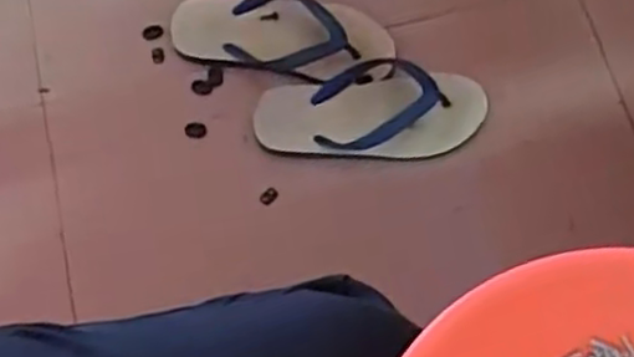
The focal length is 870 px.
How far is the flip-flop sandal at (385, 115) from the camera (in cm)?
90.8
